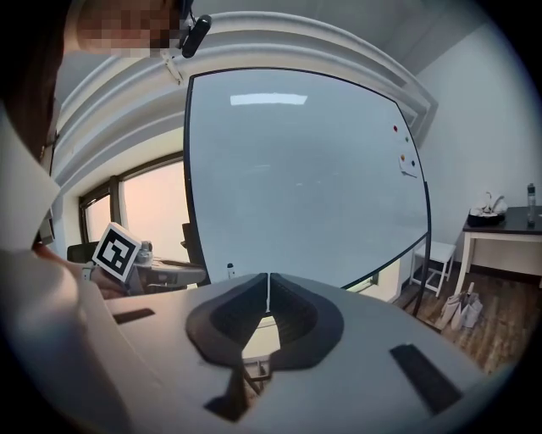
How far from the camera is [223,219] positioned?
32.3 centimetres

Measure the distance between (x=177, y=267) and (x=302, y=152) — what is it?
424mm

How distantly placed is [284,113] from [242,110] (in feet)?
0.440

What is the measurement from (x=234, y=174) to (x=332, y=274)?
43.0 cm

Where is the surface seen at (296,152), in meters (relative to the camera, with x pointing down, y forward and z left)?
(-0.182, 0.359, -0.076)

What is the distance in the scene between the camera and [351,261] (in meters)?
0.384

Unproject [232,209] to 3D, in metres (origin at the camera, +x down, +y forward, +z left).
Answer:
(-0.008, 0.328, 0.103)

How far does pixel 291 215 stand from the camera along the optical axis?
0.353 meters

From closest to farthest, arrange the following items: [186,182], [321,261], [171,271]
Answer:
1. [171,271]
2. [186,182]
3. [321,261]

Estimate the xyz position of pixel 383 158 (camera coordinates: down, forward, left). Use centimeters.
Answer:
(-23.6, 42.1, -48.1)

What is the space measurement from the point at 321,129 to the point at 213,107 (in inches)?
14.34

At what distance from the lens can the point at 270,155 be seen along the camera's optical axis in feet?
1.137

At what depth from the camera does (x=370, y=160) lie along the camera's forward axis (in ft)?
1.335

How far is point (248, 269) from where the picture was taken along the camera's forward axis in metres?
0.329

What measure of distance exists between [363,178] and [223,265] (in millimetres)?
544

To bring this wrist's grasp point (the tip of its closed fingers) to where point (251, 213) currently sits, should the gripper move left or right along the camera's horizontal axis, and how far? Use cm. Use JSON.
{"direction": "left", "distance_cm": 4.5}

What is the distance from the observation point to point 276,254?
344 millimetres

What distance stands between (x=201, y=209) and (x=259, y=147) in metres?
0.237

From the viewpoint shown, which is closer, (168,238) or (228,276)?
(228,276)

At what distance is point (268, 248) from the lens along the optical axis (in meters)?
0.341

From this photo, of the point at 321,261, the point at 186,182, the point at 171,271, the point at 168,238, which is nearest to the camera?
the point at 171,271

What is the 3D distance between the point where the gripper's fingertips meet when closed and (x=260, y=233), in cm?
23.3

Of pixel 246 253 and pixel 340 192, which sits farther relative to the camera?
pixel 340 192

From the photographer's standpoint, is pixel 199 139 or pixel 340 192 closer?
pixel 199 139

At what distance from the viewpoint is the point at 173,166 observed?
3.151 feet

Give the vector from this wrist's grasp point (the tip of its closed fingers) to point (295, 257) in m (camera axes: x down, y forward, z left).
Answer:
(0.075, 0.246, -0.077)

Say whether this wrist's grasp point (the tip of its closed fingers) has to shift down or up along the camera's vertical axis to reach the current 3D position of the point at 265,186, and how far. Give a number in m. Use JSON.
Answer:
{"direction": "up", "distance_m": 0.126}
